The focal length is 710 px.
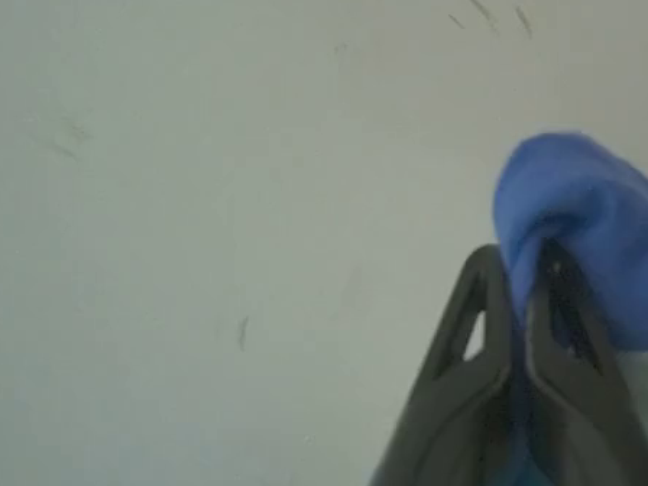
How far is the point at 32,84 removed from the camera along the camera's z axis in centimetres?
26.6

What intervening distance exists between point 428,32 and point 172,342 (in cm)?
15.3

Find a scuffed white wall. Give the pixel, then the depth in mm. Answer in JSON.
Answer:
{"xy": [55, 20], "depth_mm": 261}

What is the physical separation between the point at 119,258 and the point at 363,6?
0.127 metres

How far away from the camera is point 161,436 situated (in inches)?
12.44

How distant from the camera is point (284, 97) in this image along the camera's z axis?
0.917 feet

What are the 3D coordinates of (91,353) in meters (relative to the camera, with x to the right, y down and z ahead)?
(-0.081, 0.039, 0.300)

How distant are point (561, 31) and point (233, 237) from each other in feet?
0.514

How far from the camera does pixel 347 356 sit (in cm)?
31.9

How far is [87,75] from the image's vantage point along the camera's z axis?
268mm

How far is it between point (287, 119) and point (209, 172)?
3.4 centimetres

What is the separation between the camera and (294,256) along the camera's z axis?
0.300 m

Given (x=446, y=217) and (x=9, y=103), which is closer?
(x=9, y=103)

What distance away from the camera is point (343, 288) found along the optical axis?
308 mm

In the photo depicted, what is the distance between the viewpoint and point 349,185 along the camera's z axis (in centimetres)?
29.4

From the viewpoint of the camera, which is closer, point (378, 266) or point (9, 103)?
point (9, 103)

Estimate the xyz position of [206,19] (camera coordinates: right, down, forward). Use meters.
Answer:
(-0.041, -0.079, 0.266)
